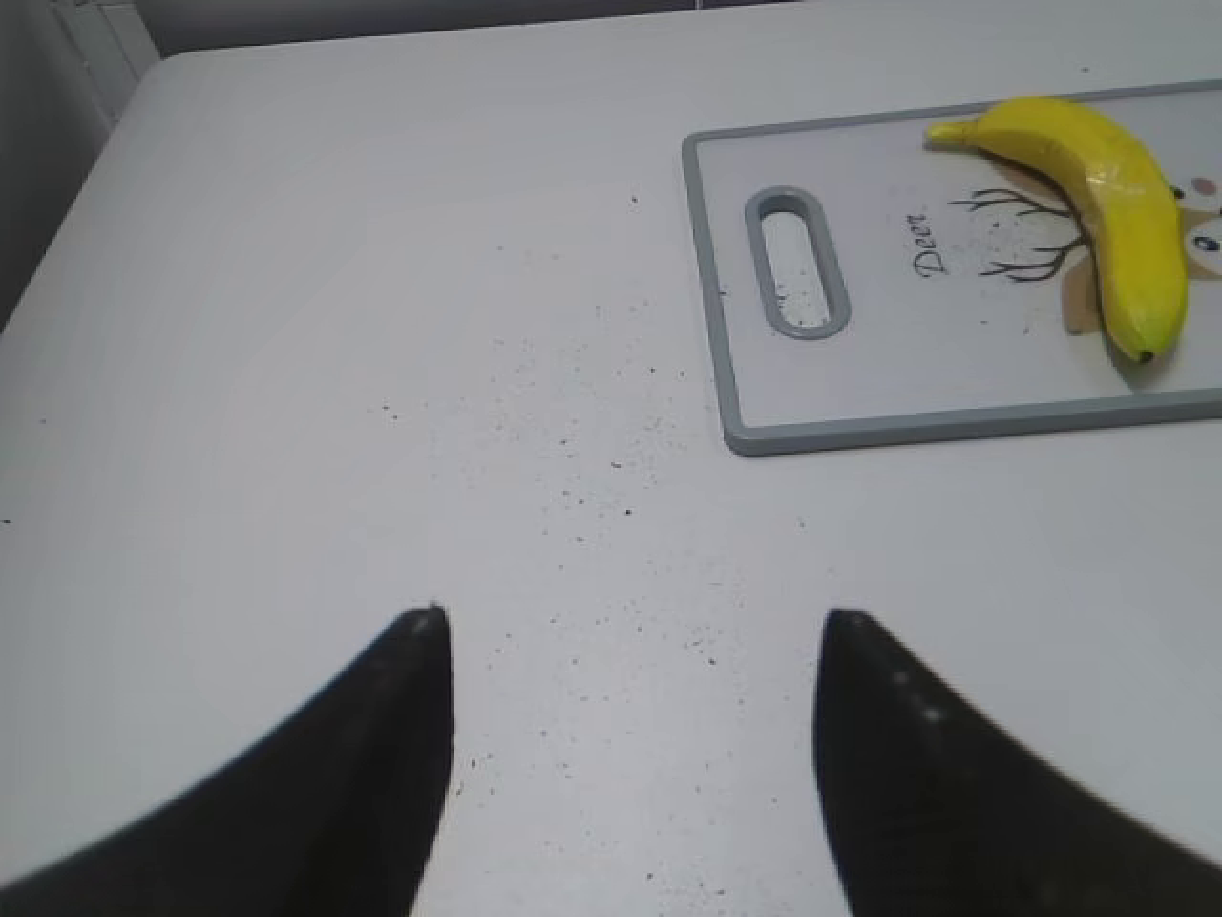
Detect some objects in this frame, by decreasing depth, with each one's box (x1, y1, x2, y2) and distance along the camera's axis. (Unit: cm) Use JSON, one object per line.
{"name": "gray cutting board", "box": [684, 82, 1222, 455], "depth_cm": 44.4}
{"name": "yellow banana", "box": [926, 97, 1188, 363], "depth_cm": 43.7}

